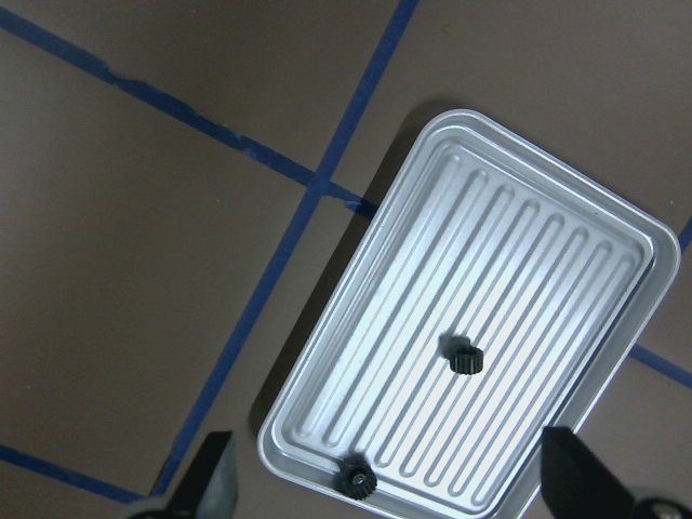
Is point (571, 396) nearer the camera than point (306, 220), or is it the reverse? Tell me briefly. Point (306, 220), it seems.
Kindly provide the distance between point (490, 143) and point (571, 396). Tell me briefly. 18.9 cm
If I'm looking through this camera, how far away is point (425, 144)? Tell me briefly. Roughly 30.2 cm.
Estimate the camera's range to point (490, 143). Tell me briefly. 30.8 cm.
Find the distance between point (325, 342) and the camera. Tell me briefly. Maybe 32.6 cm.
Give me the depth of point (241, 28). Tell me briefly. 27.8 cm or so.
